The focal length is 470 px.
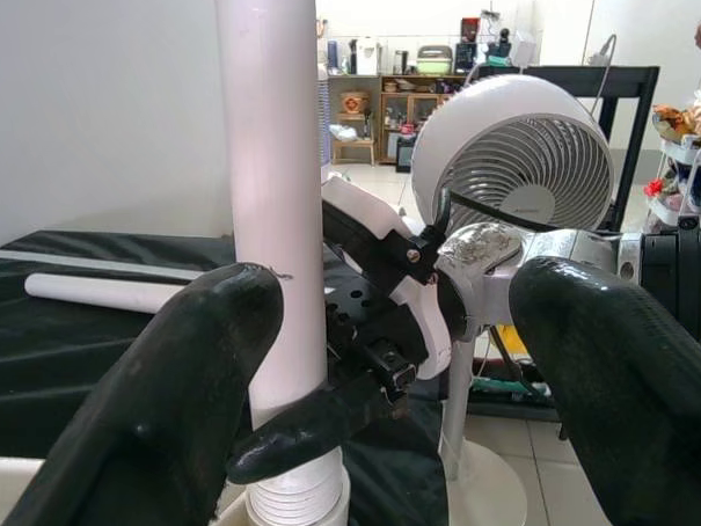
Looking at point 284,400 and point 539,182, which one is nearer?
point 284,400

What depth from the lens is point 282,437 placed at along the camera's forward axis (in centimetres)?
19.1

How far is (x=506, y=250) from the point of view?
0.829 feet

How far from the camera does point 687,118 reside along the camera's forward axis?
4.272ft

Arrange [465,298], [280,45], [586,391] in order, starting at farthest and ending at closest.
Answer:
[465,298] → [280,45] → [586,391]

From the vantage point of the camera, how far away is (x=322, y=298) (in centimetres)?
20.1

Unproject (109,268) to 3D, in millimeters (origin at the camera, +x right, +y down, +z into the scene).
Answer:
(-280, 7, 538)

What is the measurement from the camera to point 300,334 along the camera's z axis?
19.4cm

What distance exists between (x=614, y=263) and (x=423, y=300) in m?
0.10

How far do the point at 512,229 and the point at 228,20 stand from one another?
183 millimetres

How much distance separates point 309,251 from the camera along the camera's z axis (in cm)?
19.3

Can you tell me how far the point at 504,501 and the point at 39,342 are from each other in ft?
2.82

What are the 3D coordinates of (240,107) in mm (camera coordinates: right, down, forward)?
(-43, -61, 182)

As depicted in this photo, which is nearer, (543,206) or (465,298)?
(465,298)

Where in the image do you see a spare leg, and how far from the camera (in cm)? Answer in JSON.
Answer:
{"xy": [102, 293], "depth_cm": 44.9}

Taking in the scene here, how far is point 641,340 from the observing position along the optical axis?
6.3 centimetres

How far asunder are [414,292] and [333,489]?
0.370ft

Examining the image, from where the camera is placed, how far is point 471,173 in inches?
18.90
